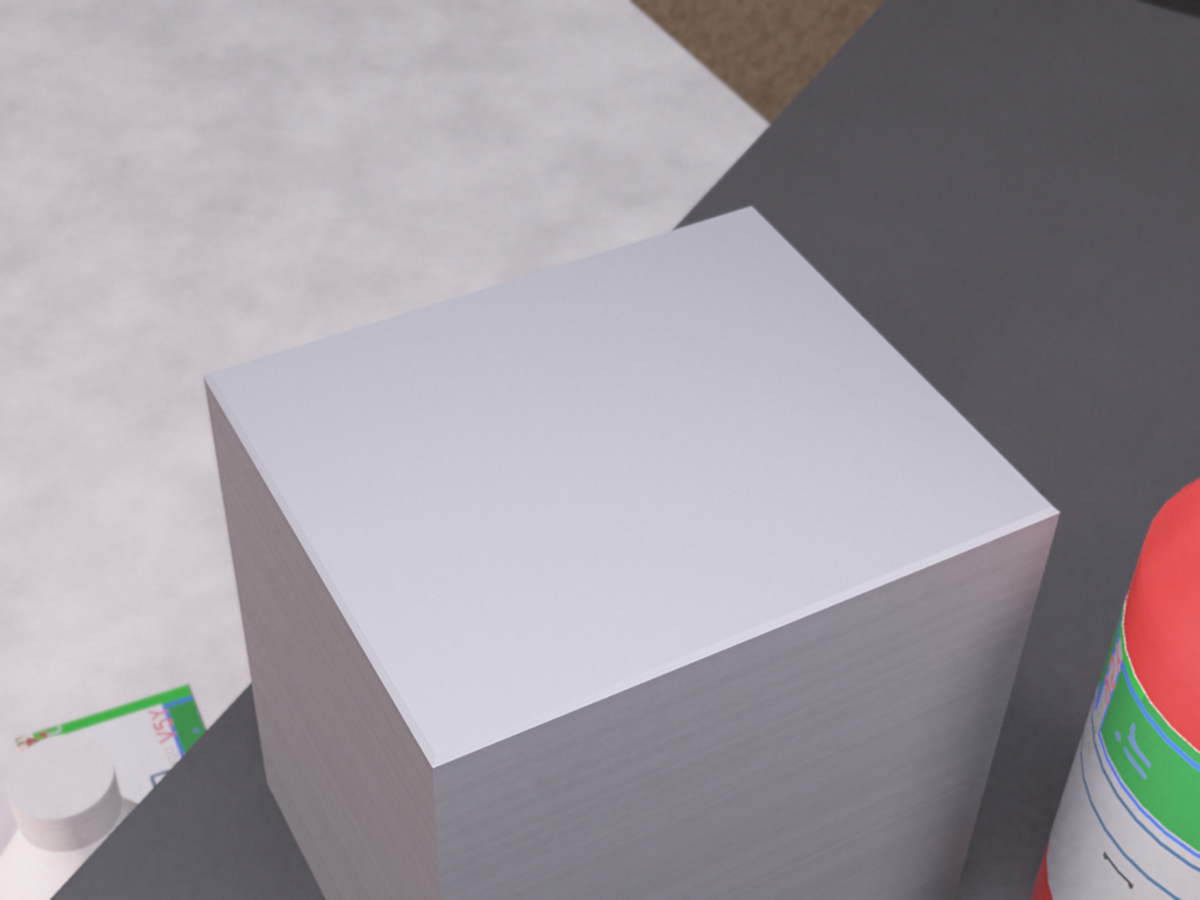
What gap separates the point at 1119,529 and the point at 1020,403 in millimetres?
39

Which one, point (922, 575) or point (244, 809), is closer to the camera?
point (922, 575)

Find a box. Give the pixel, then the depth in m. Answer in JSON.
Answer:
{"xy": [625, 588], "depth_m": 0.227}

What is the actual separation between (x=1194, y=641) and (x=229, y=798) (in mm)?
163

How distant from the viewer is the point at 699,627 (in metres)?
0.223

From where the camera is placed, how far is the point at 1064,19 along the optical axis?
0.511m

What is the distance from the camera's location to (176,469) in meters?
1.076

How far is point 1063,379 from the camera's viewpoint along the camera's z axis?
0.401m

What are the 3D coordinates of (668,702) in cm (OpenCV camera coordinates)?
(0.8, 3.0, 22.3)

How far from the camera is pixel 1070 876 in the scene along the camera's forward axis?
0.279 meters

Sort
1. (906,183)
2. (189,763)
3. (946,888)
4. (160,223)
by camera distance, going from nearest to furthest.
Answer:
1. (946,888)
2. (189,763)
3. (906,183)
4. (160,223)

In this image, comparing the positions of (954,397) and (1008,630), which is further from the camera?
(954,397)

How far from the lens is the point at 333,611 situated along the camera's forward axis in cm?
22.8

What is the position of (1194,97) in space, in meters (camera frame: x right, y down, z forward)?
(0.154, -0.091, 0.484)

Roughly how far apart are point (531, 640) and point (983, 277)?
235mm

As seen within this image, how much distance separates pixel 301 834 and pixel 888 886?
0.307ft

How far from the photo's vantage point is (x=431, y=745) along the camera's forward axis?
0.686 ft

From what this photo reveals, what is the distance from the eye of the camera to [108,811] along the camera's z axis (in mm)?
537
